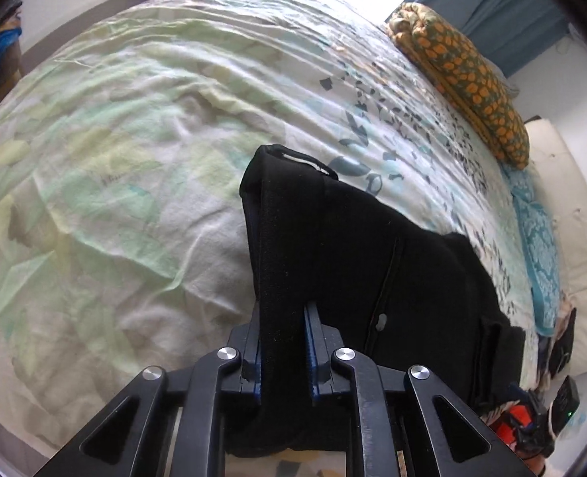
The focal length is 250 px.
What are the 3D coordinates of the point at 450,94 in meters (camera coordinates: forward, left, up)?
(0.771, -0.691, 0.629)

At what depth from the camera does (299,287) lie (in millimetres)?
111

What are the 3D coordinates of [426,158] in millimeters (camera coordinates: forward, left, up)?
(353, -224, 134)

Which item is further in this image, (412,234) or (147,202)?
(412,234)

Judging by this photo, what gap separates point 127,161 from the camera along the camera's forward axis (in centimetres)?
13.5

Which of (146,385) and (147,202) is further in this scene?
(147,202)

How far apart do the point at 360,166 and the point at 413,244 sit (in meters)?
0.118

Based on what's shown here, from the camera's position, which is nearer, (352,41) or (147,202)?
(147,202)

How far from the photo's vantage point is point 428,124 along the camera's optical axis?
445mm

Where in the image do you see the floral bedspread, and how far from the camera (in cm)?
[128, 179], 13.2 cm

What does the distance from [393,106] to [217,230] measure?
15.38 inches

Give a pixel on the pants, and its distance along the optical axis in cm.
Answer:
(367, 266), 14.2 cm

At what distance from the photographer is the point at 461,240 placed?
0.255m

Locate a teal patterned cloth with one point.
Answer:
(538, 250)

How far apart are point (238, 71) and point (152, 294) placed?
239 mm

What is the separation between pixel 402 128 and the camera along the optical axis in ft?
1.140

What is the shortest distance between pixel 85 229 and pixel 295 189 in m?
0.127

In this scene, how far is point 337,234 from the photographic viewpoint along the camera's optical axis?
5.26 inches

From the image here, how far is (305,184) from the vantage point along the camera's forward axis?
123 millimetres

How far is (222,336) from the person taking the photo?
0.421ft
